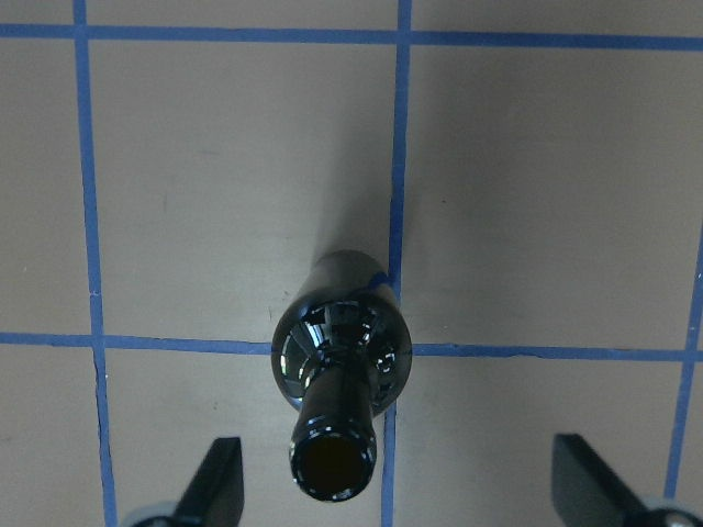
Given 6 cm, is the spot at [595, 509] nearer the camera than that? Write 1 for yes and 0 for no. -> 0
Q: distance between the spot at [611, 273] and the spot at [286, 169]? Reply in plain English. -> About 27 cm, straight-line.
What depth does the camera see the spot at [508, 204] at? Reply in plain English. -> It's 39 cm away.
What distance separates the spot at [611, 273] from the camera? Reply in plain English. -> 40 cm, roughly.
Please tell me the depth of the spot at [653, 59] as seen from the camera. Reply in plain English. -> Approximately 37 cm.
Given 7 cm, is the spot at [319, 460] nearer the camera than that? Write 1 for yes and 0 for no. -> 0
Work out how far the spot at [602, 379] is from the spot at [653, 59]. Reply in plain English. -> Somewhere around 25 cm.
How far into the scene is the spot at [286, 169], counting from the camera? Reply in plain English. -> The depth is 39 cm.
